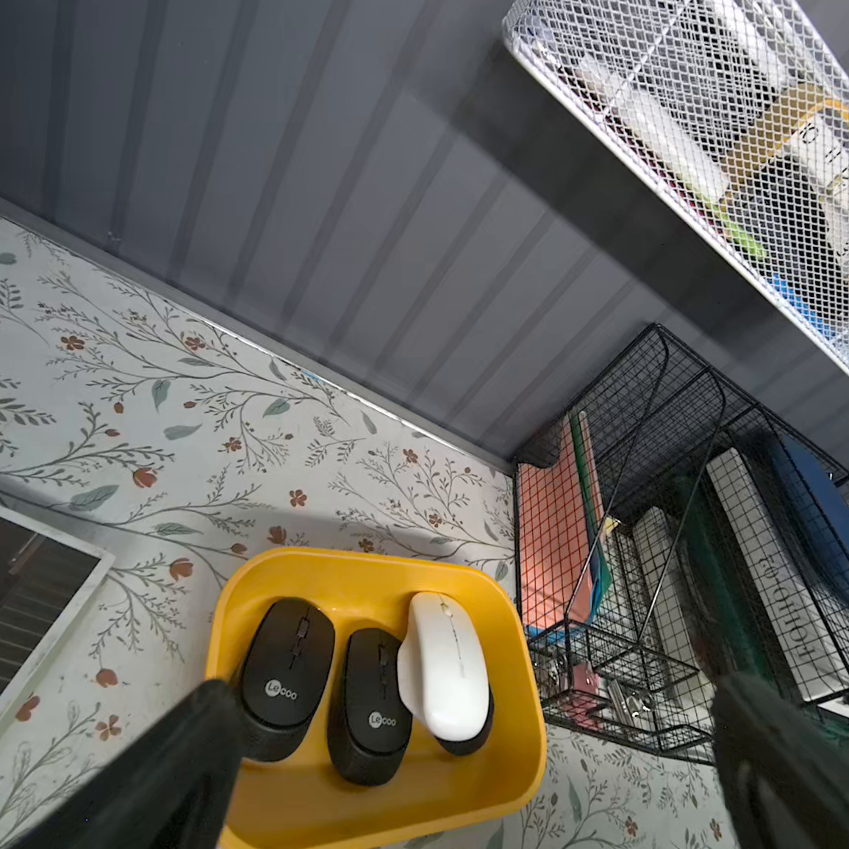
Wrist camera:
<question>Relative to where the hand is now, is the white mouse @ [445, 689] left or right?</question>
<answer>Left.</answer>
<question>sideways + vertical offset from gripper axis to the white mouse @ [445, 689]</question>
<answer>0.7 inches to the left and 9.2 inches down.</answer>
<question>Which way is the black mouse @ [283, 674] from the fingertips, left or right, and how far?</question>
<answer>4.8 inches to the left.</answer>
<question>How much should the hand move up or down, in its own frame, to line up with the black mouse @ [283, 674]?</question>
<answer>7.8 inches down.</answer>
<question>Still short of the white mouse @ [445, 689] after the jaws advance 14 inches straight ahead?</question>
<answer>No.</answer>
